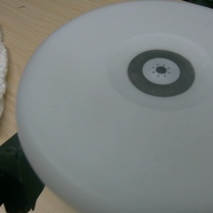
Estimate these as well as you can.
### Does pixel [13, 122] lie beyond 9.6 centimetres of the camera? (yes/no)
yes

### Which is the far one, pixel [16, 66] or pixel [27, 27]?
pixel [27, 27]

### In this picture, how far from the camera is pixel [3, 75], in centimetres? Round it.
27

